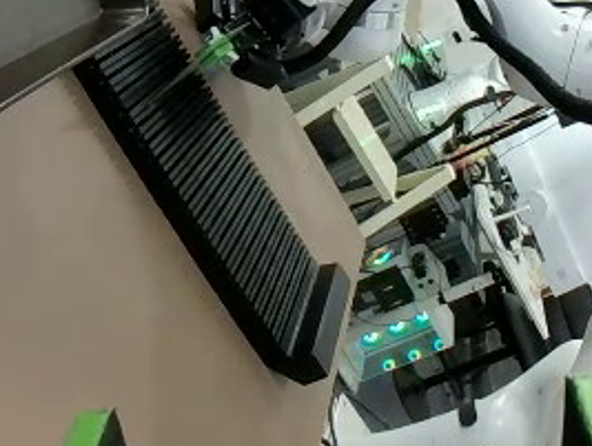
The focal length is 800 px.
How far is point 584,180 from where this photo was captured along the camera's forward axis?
100.72 inches

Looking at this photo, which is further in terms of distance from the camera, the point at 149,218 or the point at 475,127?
the point at 475,127

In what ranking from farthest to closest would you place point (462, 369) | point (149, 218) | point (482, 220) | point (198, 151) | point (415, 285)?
point (462, 369)
point (415, 285)
point (482, 220)
point (198, 151)
point (149, 218)

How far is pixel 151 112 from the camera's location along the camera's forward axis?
27.30 inches

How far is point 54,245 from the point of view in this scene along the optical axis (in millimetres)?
541

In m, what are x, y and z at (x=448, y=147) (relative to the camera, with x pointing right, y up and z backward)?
(0.494, 0.242, -2.554)

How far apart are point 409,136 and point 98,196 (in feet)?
6.219

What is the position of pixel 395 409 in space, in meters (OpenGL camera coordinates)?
(0.413, -0.781, -3.284)

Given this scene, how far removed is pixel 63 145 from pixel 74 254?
0.304 ft

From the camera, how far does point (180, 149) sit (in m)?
0.716

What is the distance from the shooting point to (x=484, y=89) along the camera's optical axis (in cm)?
268.6

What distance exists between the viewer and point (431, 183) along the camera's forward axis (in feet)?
7.355

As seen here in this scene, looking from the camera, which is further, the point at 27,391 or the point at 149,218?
the point at 149,218

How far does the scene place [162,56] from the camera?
75.7cm

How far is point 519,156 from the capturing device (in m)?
2.645

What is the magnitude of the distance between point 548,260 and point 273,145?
6.331 ft

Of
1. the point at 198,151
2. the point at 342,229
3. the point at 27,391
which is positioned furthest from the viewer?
the point at 342,229

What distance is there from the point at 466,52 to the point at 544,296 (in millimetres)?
1087

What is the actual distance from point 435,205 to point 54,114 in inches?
85.69

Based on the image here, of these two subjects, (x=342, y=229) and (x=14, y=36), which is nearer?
(x=14, y=36)

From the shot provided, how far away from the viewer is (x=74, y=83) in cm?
63.8

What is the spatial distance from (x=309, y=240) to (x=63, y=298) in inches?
17.46

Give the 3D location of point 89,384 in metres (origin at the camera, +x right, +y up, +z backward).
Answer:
(-0.137, -0.108, -0.515)
